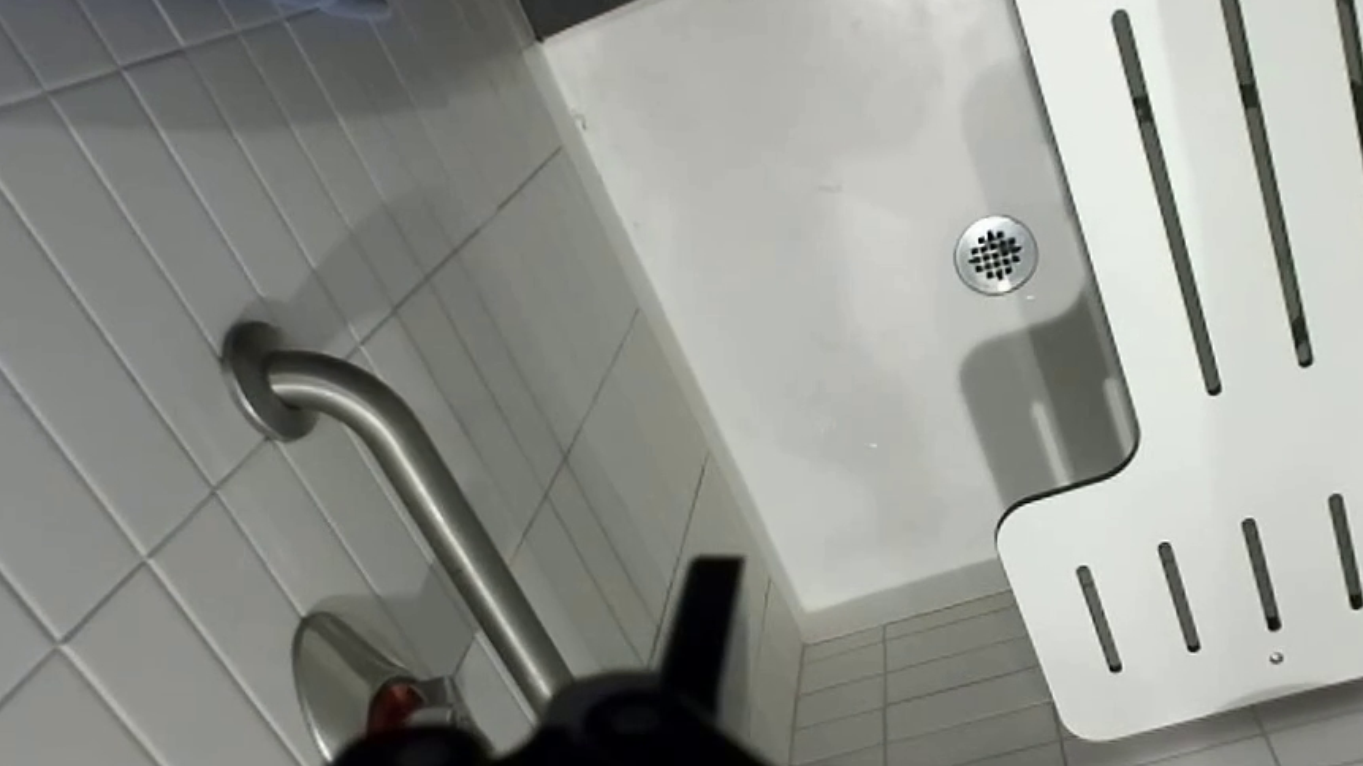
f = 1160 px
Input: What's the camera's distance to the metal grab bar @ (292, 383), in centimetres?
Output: Somewhere near 74.7 cm.
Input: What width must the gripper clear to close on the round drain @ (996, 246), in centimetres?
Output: Around 11.0 cm across.
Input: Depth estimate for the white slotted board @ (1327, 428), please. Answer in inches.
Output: Somewhere near 47.1 in.
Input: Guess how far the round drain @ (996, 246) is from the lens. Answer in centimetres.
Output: It's roughly 161.6 cm from the lens.
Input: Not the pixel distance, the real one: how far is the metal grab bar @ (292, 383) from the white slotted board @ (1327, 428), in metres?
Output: I'd say 0.960 m.
